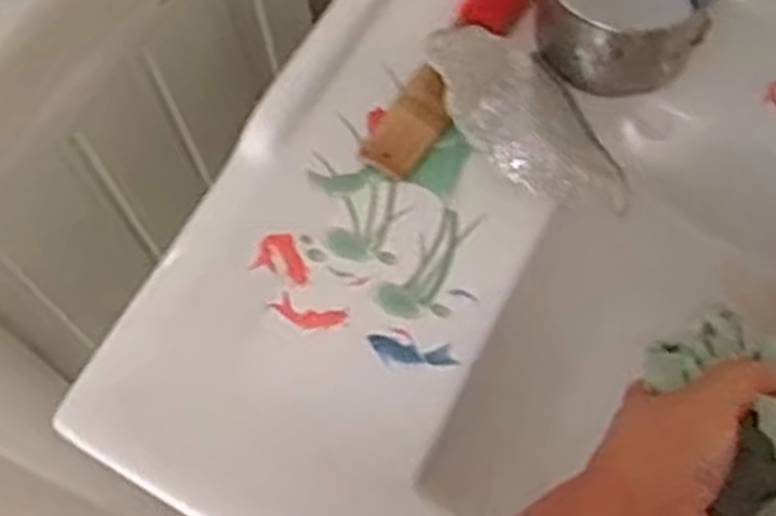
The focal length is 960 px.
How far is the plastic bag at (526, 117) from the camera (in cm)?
57.5
